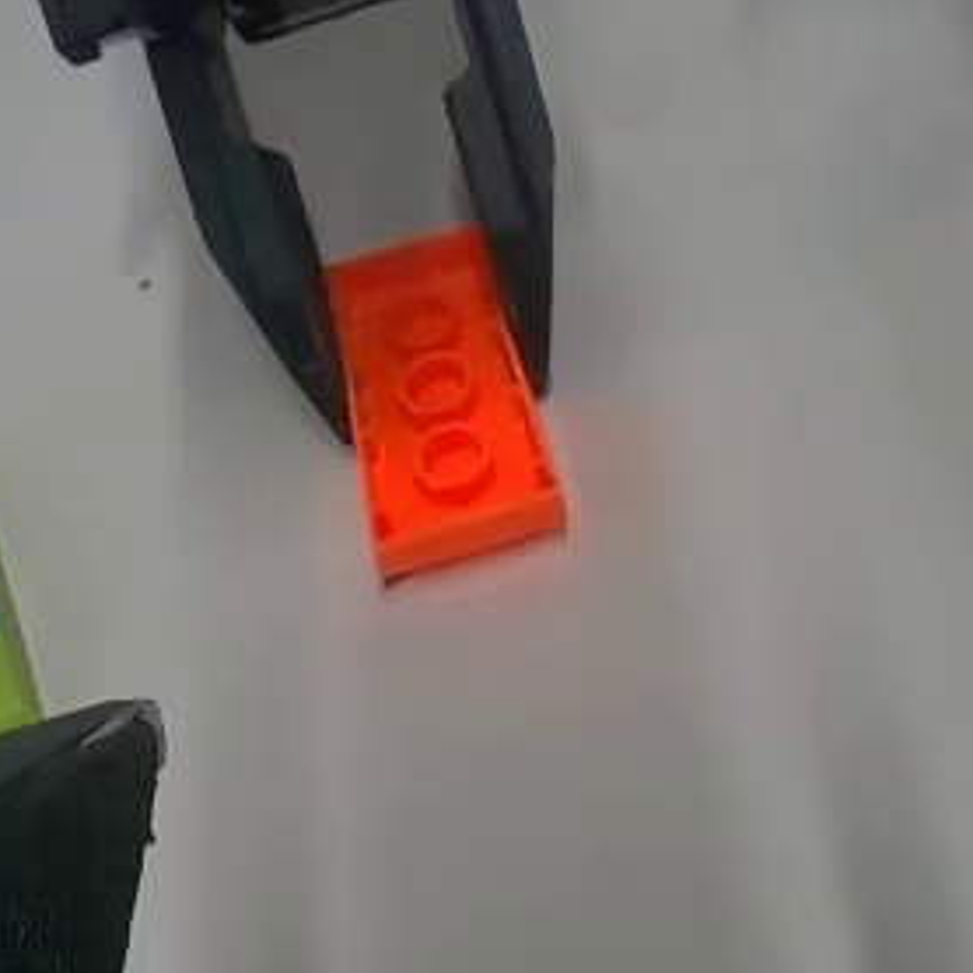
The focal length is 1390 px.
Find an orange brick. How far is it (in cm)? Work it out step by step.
Location: (460, 470)
Opposite edges: (353, 425), (522, 377)
Size in the image = √((522 − 353)² + (425 − 377)²) = 176 px
True size ≈ 2.9 cm
Depth = focal length × true size ÷ size in the image = 1390 × 2.9 ÷ 176 = 22.9 cm
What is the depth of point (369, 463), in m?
0.228
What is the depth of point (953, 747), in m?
0.194
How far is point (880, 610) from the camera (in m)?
0.206
